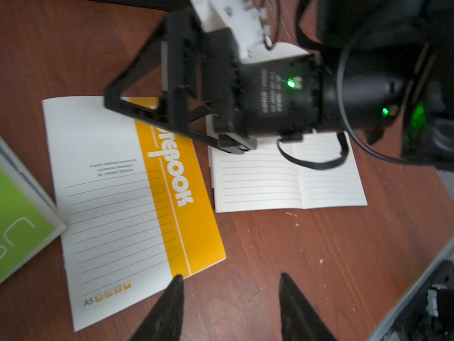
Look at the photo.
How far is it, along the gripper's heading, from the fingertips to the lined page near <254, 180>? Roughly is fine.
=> Approximately 168 millimeters
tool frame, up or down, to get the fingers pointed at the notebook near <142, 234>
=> Down
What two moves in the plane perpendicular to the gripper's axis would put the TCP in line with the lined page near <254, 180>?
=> 28 millimeters to the right; 48 millimeters down
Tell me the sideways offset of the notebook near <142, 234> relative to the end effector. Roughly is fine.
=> 91 millimeters to the left
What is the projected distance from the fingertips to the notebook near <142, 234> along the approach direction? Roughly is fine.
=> Approximately 91 millimeters
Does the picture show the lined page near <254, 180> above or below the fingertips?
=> Above
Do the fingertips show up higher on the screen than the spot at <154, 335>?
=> Yes
